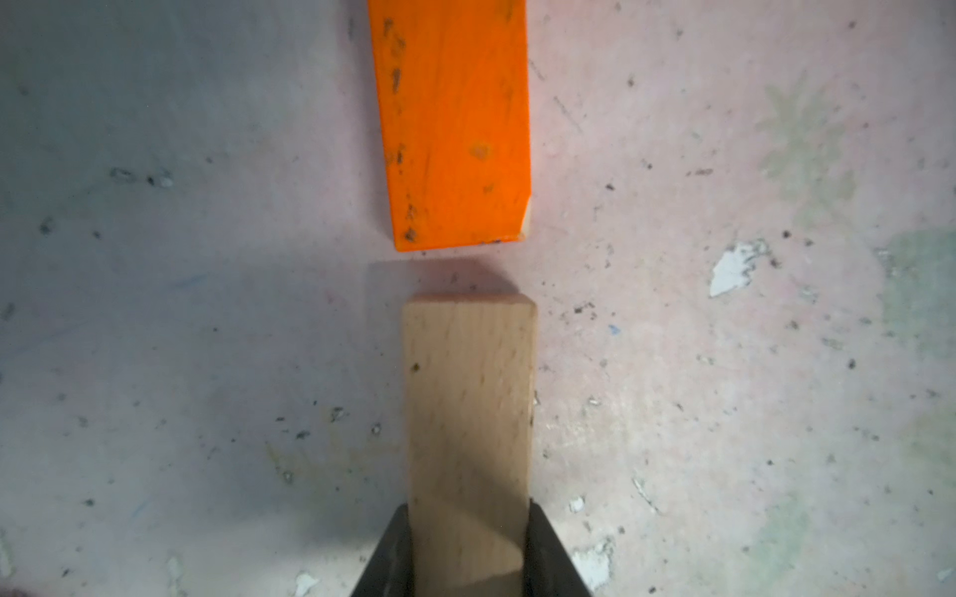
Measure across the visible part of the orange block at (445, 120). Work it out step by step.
Actual span ≈ 2.7 cm
Edge pixels: (381, 126), (528, 114)
Span in pixels = sqrt((528 - 381)^2 + (126 - 114)^2) = 147 px
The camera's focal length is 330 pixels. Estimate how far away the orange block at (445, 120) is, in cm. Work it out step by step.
Distance from the camera = focal length * actual span / span in pixels = 330 * 2.7 / 147 = 6.1 cm
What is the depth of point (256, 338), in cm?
8.1
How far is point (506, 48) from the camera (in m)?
0.059
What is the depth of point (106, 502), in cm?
8.7
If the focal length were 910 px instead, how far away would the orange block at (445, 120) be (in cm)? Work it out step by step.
Distance from the camera = focal length * actual span / span in pixels = 910 * 2.7 / 147 = 16.7 cm
